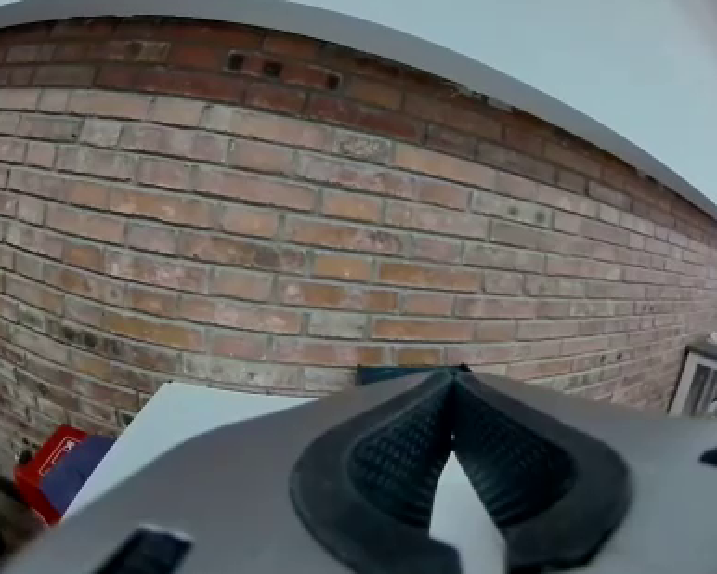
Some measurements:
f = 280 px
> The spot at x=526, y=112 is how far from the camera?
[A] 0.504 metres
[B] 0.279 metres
A
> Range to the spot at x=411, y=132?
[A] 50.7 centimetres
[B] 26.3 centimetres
A
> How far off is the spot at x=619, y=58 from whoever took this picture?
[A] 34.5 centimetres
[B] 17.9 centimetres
A
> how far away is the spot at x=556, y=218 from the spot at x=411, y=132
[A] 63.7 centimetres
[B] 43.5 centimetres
B
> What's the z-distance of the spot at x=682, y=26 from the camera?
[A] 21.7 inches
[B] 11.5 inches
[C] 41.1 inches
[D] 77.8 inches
B
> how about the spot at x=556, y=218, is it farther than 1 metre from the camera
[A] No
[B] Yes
A
